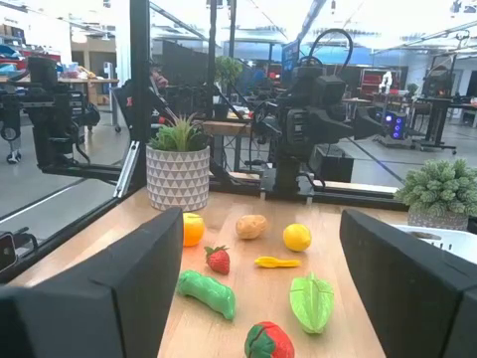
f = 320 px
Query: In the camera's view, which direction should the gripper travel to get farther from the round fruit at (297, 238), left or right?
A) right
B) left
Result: B) left
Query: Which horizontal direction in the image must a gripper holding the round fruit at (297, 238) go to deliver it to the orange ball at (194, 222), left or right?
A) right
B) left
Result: B) left
